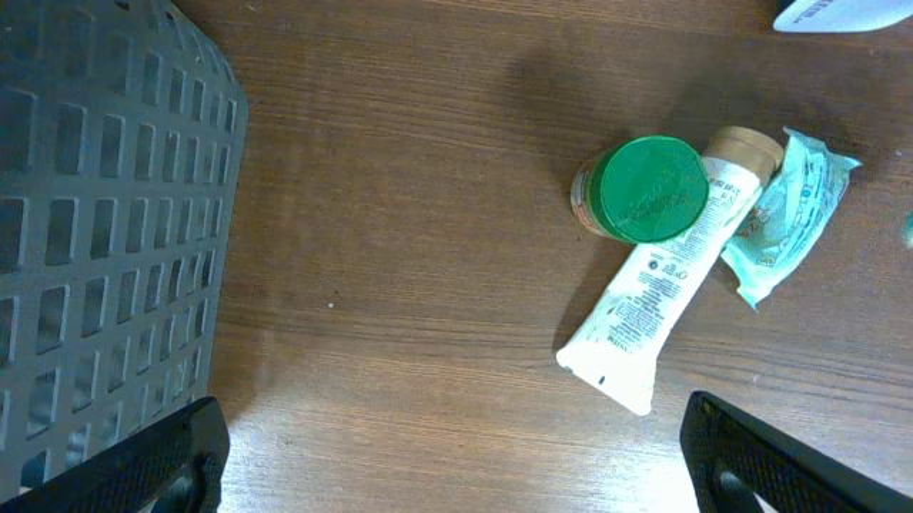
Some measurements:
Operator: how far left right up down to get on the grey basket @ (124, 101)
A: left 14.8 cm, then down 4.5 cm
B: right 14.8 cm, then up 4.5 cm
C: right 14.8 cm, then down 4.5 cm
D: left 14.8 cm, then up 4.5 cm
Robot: D
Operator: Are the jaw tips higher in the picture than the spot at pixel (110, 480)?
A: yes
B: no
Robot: A
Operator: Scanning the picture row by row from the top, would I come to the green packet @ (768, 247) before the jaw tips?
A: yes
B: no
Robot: A
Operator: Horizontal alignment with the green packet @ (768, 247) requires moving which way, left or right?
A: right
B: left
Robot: A
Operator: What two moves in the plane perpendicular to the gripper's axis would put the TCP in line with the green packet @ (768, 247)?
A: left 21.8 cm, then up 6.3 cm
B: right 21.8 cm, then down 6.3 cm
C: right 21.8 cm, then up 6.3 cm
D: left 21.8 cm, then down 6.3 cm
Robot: B
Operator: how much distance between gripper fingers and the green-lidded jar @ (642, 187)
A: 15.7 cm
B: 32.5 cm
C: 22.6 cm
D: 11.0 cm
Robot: C
